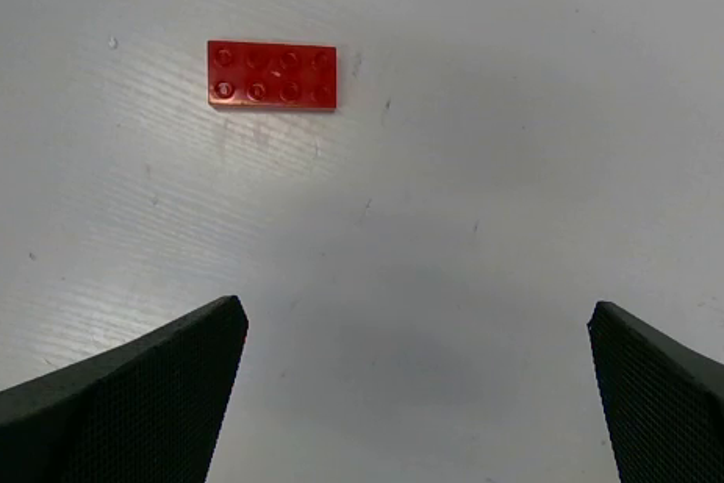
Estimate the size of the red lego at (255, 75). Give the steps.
Physical size ≈ 6.2 cm
Endpoints: (208, 74), (334, 77)
Size in pixels = √((334 − 208)² + (77 − 74)²) = 126 px
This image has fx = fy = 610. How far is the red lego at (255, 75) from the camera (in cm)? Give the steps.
Distance = focal length × physical size ÷ size in pixels = 610 × 6.2 ÷ 126 = 30.0 cm
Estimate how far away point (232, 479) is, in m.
0.34
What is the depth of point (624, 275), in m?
0.38
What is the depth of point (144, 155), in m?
0.31
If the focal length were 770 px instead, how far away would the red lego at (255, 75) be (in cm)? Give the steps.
Distance = focal length × physical size ÷ size in pixels = 770 × 6.2 ÷ 126 = 37.9 cm
